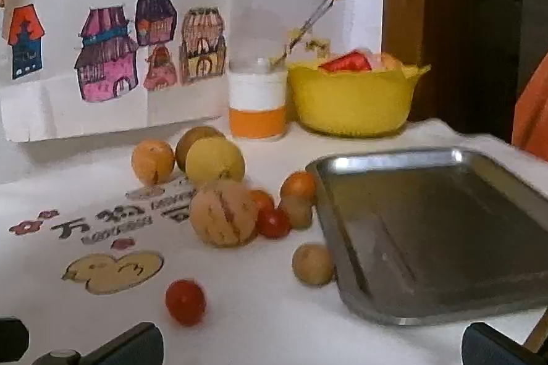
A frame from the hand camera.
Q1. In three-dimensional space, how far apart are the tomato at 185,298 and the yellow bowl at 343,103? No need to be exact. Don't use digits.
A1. four hundred twenty-six millimetres

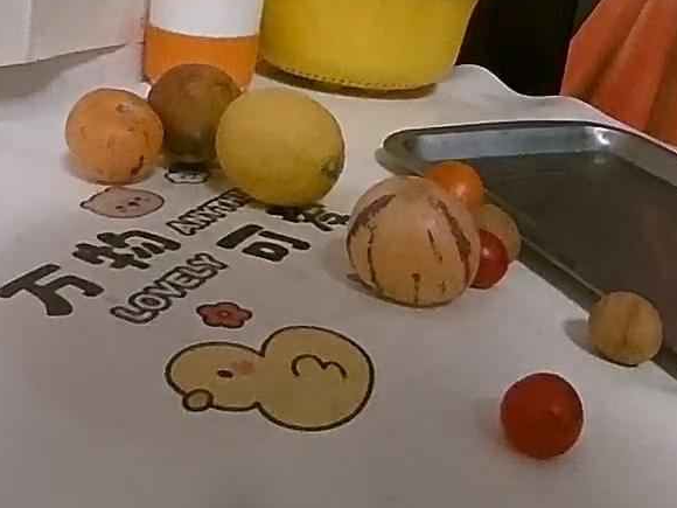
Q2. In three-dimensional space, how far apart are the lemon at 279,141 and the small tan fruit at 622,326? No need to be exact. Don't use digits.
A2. one hundred sixty-eight millimetres

